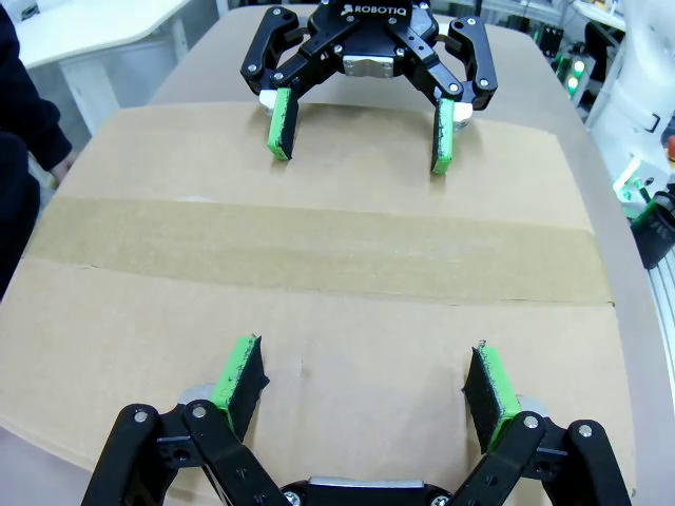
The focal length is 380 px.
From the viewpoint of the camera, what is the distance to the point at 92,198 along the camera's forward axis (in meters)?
0.198

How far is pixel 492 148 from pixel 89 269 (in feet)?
0.791

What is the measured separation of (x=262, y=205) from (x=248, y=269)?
0.126ft

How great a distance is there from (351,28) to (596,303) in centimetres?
20.4

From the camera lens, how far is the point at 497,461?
0.250 feet

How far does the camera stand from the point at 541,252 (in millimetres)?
174

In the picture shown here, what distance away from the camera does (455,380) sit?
141 mm

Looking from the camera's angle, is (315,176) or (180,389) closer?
(180,389)

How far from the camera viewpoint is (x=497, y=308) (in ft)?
0.518

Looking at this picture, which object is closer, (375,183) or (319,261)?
(319,261)

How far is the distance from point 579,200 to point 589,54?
206.8 centimetres

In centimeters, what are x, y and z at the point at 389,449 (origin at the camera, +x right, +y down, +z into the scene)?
(1.9, 6.9, 12.7)

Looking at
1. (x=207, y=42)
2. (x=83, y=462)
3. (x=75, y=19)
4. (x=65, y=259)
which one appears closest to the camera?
(x=83, y=462)

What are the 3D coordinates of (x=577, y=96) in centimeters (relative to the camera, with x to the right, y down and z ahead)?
(126.6, -85.8, 161.8)

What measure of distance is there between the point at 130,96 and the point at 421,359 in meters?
1.600

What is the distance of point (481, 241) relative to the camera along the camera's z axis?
17.8 centimetres

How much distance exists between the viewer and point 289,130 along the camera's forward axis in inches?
8.08

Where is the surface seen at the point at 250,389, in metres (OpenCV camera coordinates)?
(-0.030, 0.045, 0.124)

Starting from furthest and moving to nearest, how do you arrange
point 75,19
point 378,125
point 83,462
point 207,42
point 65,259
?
point 75,19 → point 207,42 → point 378,125 → point 65,259 → point 83,462

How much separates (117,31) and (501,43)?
81.6 centimetres

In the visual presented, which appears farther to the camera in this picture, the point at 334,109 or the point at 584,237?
the point at 334,109

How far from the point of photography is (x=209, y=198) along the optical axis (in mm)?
194

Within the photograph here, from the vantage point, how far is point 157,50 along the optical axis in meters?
1.073
